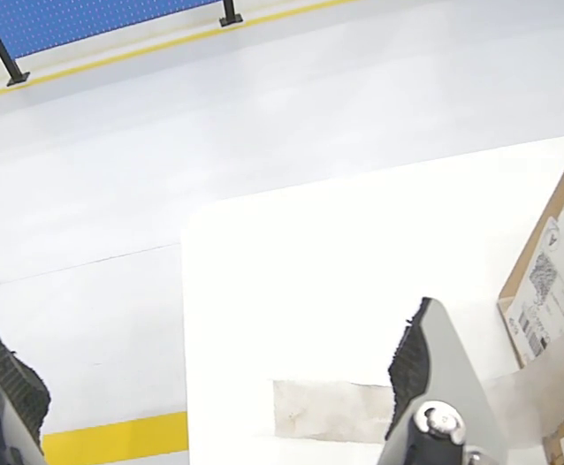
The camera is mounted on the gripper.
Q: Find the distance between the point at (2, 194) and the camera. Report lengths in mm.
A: around 1748 mm
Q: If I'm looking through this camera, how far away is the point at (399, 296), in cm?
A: around 40.4 cm
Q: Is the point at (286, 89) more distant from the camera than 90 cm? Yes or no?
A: yes
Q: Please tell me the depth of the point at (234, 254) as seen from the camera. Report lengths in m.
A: around 0.452 m
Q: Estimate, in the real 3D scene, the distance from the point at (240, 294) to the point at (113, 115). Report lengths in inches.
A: around 78.9 in
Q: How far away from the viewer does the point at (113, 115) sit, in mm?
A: around 2119 mm
